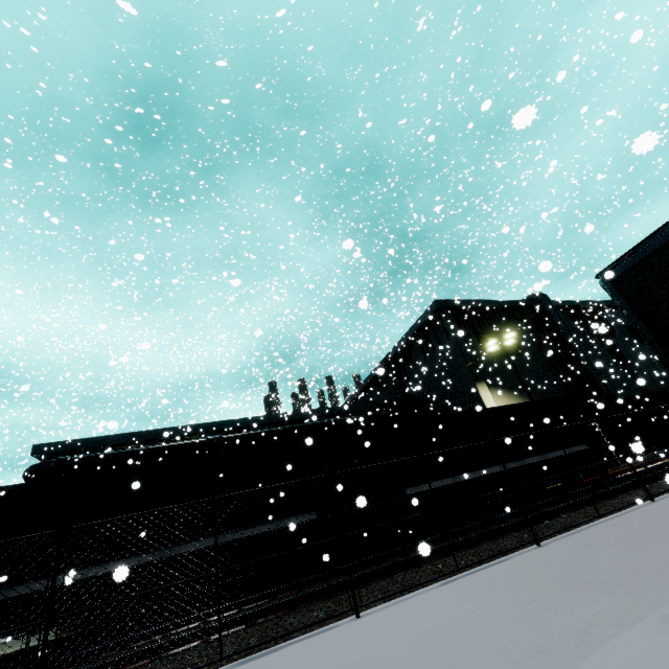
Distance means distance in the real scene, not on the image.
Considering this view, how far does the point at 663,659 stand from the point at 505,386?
28.0 m

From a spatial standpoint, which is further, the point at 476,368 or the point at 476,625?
the point at 476,368

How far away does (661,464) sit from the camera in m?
13.8

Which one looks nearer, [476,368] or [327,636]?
[327,636]

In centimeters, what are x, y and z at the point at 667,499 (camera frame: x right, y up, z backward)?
(837, -414, -841)

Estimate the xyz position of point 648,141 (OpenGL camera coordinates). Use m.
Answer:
(2.09, 1.28, -2.22)

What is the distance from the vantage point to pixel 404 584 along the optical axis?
6.21 metres

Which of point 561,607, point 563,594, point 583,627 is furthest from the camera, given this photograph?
point 563,594

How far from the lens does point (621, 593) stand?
14.9 feet

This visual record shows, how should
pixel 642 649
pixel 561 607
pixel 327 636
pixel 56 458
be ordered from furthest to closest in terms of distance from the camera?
1. pixel 56 458
2. pixel 327 636
3. pixel 561 607
4. pixel 642 649

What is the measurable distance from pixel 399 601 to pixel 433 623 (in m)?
1.72

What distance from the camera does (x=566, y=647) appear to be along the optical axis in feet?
11.2

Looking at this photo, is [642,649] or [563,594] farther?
[563,594]

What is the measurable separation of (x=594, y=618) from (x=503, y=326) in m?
30.7

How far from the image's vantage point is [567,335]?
30781 millimetres

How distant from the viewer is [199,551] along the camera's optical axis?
9.31 metres

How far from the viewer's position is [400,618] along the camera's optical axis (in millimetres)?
4730

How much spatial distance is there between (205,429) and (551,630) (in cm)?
2718

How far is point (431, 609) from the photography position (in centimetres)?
474

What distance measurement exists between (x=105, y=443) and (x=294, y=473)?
67.6 ft

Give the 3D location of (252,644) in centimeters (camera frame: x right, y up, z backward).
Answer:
(-125, -472, -509)

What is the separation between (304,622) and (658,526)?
7500 millimetres

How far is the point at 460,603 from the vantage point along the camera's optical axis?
4645 millimetres
